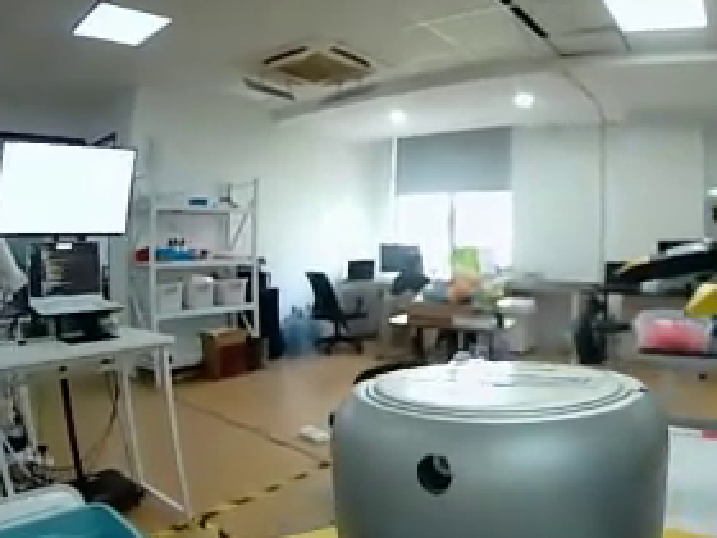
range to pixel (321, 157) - 6.15 metres
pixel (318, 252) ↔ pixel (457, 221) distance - 1.60 metres
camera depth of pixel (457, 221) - 5.71 metres
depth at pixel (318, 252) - 6.17 metres
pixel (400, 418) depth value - 0.07 metres
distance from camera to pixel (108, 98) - 4.91 metres
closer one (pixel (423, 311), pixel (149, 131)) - Pixel (423, 311)
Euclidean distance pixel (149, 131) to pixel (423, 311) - 3.57 metres
